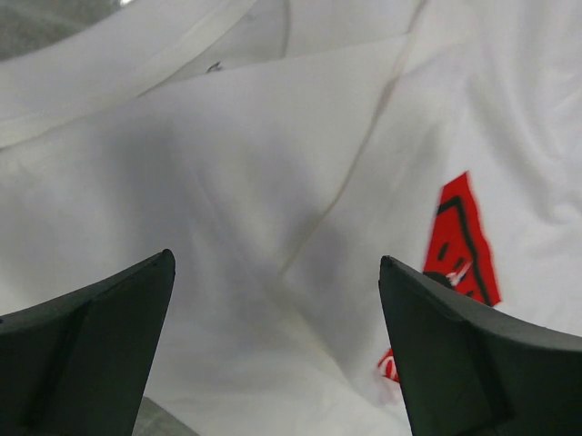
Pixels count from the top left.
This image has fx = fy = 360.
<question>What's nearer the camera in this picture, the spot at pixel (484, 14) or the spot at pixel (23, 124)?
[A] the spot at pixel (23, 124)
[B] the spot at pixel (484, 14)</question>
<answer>[A]</answer>
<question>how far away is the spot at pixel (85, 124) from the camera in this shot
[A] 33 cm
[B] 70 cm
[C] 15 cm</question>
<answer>[C]</answer>
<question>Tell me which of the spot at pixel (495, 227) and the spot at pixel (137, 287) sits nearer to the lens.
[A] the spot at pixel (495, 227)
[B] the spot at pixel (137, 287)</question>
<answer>[B]</answer>
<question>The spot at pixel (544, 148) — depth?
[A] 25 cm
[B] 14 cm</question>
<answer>[A]</answer>
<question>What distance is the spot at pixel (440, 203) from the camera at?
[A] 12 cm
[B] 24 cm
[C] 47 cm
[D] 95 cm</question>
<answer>[B]</answer>
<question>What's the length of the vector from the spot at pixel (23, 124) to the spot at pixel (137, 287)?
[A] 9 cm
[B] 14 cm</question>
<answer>[A]</answer>
